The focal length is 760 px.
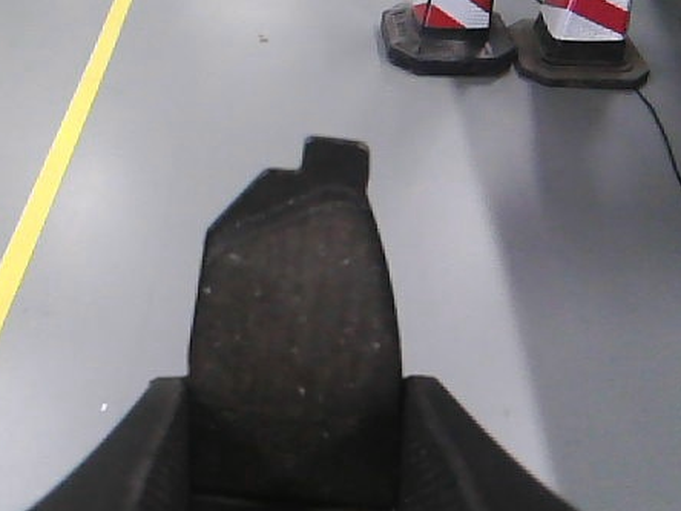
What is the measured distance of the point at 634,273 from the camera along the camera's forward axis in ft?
5.349

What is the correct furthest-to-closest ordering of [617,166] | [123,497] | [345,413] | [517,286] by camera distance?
1. [617,166]
2. [517,286]
3. [345,413]
4. [123,497]

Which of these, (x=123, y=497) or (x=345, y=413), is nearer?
(x=123, y=497)

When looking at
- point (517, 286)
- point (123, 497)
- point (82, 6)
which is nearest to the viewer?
point (123, 497)

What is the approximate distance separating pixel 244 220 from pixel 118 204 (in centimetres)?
160.4

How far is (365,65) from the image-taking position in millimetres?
2204

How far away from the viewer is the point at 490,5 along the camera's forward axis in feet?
7.098

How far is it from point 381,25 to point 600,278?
1105 mm

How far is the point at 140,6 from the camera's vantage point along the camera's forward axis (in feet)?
7.810

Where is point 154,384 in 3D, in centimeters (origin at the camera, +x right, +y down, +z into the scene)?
(-3.1, 2.2, 12.7)

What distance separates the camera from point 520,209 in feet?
5.777

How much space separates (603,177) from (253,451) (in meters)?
1.889

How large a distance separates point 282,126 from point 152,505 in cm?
188.3

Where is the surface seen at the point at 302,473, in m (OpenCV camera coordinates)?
(-0.006, 0.034, 0.119)

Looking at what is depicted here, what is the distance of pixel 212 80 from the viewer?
2.081m

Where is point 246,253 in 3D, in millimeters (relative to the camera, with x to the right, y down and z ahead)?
(-16, 0, 129)

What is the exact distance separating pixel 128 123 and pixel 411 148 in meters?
0.722

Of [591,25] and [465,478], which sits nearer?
[465,478]

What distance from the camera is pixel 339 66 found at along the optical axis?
218.6 cm

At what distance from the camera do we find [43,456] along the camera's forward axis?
1202mm

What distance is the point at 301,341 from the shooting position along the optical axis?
0.398ft

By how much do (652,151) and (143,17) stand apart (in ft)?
4.995

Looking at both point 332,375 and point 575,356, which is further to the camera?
point 575,356
